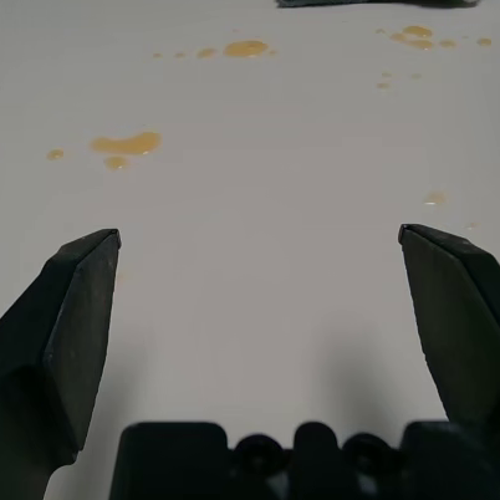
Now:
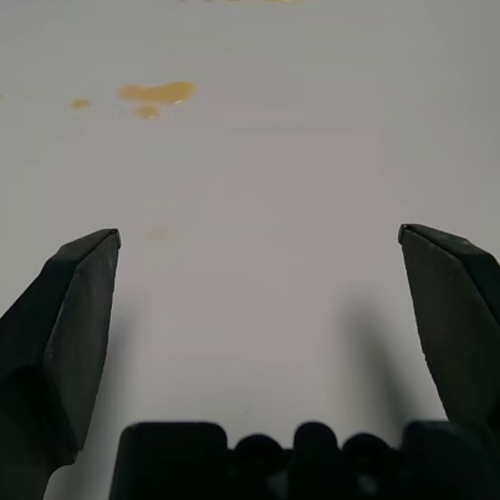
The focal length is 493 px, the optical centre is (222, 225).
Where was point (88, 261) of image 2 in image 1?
on the gripper
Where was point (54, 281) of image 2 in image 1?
on the gripper
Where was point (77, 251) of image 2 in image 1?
on the gripper
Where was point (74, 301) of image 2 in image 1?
on the gripper
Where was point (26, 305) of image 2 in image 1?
on the gripper
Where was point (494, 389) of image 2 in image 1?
on the gripper
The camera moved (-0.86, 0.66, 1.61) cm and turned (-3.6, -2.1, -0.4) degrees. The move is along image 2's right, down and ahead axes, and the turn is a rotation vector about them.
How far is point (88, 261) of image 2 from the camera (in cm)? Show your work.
Match in image 1: it moves with the camera, so can't triangulate
Depth ≈ 10.0 cm
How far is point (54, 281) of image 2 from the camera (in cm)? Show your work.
Match in image 1: it moves with the camera, so can't triangulate
Depth ≈ 9.1 cm
